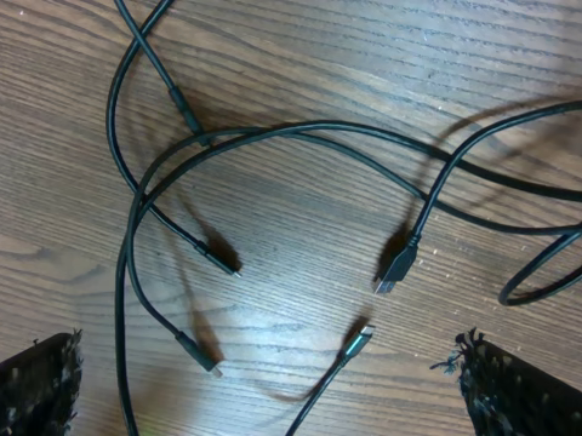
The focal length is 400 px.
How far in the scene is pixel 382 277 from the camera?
25.1 centimetres

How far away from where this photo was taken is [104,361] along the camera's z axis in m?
0.289

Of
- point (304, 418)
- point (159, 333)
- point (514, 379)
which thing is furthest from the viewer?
point (304, 418)

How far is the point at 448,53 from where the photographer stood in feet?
0.690

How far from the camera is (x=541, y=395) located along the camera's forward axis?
70 mm

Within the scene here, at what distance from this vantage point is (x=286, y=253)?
253 mm

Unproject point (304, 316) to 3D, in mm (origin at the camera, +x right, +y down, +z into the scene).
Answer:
(9, 68, 270)

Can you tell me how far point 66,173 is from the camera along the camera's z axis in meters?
0.237

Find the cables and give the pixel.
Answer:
(286, 133)

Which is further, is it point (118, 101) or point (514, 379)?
point (118, 101)

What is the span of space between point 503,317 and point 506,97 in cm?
14.4

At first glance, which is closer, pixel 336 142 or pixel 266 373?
pixel 336 142

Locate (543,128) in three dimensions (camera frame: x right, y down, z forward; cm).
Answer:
(14.0, -5.0, 22.3)

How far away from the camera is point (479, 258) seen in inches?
9.92

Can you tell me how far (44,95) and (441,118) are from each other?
8.95 inches

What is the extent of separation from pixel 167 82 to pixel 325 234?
0.128 metres

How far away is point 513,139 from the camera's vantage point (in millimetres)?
226

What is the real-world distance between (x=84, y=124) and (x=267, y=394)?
22.6cm
